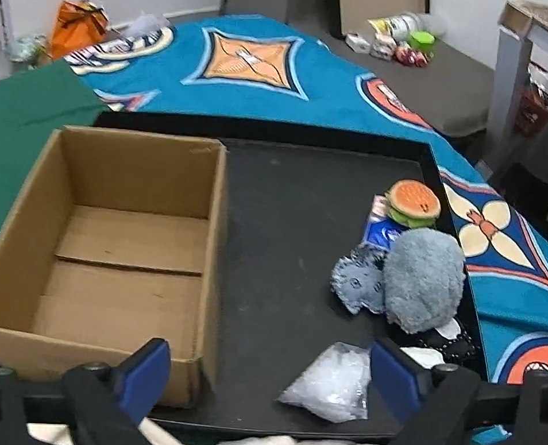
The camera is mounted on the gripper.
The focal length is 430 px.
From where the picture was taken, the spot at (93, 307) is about 34.2 cm away.
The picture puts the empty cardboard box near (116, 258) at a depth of 37.4 cm.
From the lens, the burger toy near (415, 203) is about 41.8 cm away.
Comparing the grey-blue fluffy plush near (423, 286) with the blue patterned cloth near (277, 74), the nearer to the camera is the grey-blue fluffy plush.
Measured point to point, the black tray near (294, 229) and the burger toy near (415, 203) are 12.8 cm apart.
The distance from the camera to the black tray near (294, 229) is 44.6 cm.
